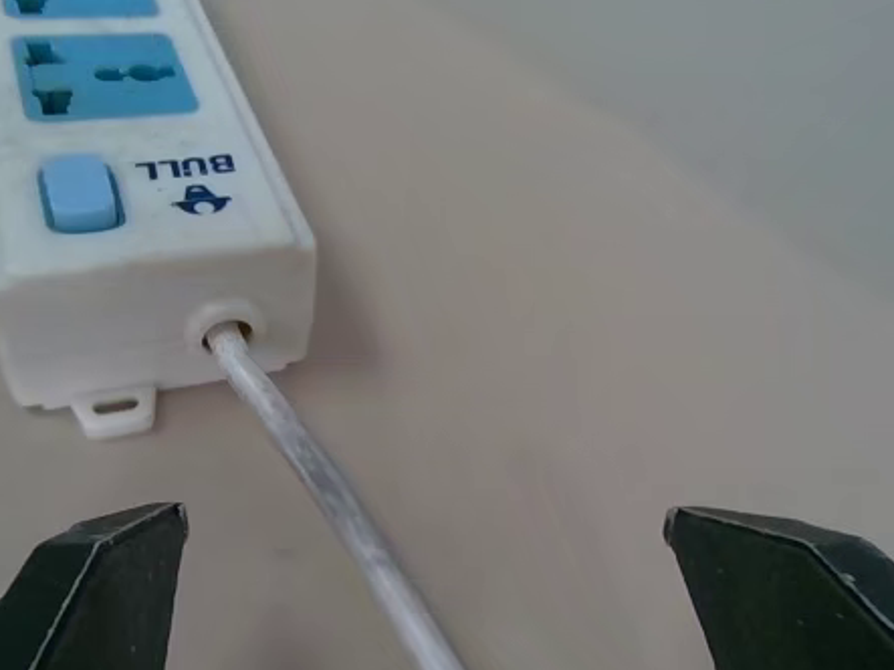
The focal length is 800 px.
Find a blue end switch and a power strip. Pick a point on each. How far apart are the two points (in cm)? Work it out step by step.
Blue end switch: pixel (79, 188), depth ~ 14.6 cm
Power strip: pixel (142, 225), depth ~ 14.7 cm
Difference in the image plane ~ 1.3 cm
Depth difference = 14.7 - 14.6 = 0.1 cm
Distance = sqrt(difference in the image plane**2 + depth difference**2) = sqrt(1.3**2 + 0.1**2) = 1.3 cm
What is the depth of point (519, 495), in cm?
16.7
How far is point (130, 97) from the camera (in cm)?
17.2
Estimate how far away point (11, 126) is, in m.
0.16
